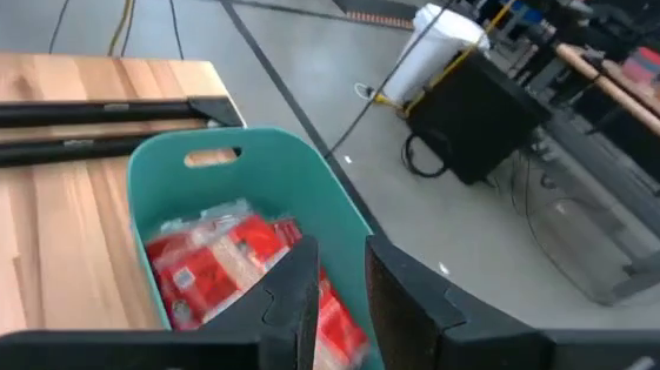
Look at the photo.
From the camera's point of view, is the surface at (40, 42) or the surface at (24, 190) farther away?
I think the surface at (40, 42).
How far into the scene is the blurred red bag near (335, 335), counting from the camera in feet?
It's 1.1 ft away.
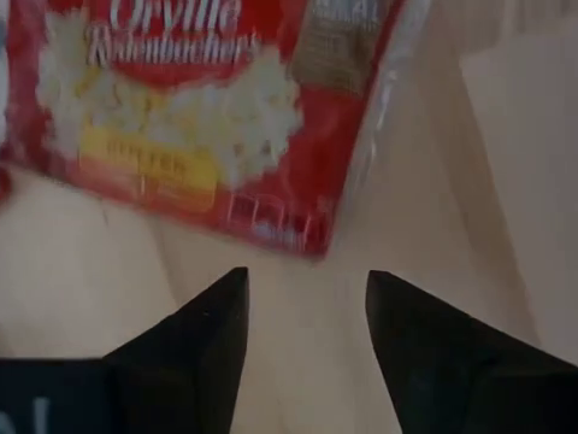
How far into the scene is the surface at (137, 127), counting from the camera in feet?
It's 0.5 ft away.
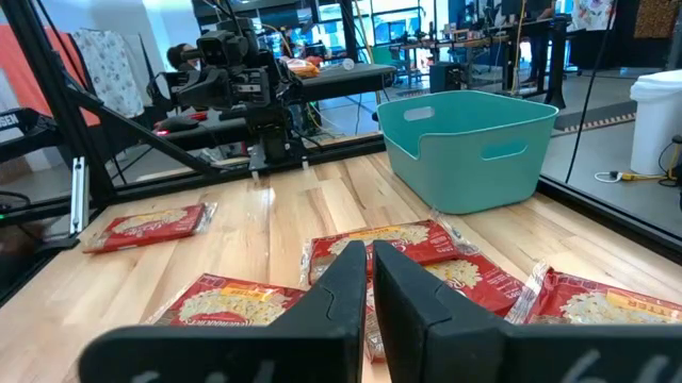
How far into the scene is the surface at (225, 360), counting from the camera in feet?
It's 0.1 ft away.
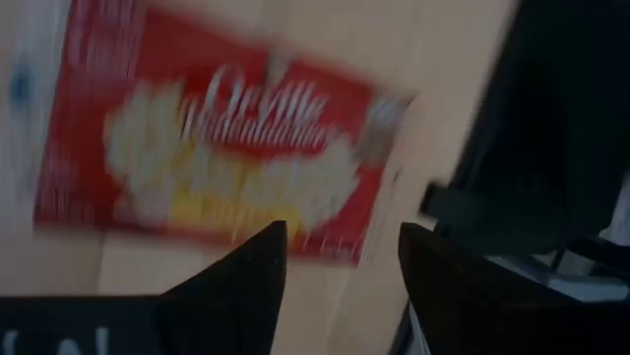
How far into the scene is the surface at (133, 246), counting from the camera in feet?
It's 0.5 ft away.
